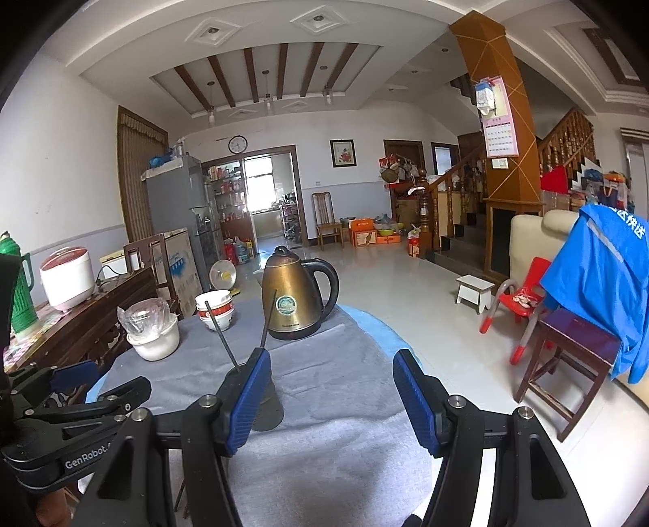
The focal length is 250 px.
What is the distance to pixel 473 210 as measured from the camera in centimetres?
301.2

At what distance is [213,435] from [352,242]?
14.675 ft

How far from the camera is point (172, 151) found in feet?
7.909

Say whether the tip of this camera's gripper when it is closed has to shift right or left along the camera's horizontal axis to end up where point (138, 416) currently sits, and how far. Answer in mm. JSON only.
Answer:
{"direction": "left", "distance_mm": 68}

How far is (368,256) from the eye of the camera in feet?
11.824

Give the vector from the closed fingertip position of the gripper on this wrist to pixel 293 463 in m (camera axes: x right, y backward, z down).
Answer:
(-0.052, -0.169, 0.227)

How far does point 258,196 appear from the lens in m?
4.591

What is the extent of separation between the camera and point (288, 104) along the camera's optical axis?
3470 mm

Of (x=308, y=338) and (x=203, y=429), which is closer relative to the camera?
(x=203, y=429)

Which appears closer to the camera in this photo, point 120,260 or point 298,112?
point 120,260

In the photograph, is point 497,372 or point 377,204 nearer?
point 497,372

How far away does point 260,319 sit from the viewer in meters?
0.776

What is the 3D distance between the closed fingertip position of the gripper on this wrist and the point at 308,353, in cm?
46.4

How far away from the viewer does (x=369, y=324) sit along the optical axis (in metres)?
0.646

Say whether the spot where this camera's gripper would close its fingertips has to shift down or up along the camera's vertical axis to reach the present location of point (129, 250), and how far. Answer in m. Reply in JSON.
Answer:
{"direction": "up", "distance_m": 0.300}

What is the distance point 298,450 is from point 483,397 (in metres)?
1.084

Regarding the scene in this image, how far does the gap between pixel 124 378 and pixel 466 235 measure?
11.137 feet

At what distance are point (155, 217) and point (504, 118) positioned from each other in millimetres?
3766

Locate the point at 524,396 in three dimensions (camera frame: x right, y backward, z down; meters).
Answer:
(0.975, -0.859, 0.549)

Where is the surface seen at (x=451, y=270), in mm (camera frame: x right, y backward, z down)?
(1433, -2651, -173)

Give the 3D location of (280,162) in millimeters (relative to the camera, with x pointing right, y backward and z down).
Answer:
(-934, -4386, -2403)

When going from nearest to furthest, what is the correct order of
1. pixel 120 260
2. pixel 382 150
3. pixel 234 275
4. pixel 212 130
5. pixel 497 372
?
1. pixel 497 372
2. pixel 120 260
3. pixel 234 275
4. pixel 212 130
5. pixel 382 150

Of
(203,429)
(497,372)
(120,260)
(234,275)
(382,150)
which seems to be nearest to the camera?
(203,429)

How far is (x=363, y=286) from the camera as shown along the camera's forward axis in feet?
8.462

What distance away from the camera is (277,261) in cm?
61.2

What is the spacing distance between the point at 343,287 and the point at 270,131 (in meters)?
3.472

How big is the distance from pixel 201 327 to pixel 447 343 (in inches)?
55.06
